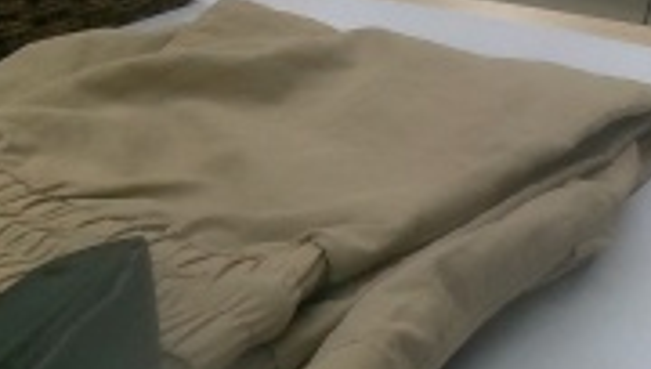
When the point at column 555, row 1 and the point at column 374, row 150 are compared by camera distance, the farther is the point at column 555, row 1.
The distance of the point at column 580, row 265 from the point at column 287, row 312 is about 110 mm.
Looking through the camera, the point at column 312, row 146 is about 296 mm away.
The point at column 12, row 30 appears at a camera distance of 461 mm.
Measured from the camera, the point at column 580, row 265 is 250 mm away.
The camera is separated from the point at column 287, row 312 by 190 mm.
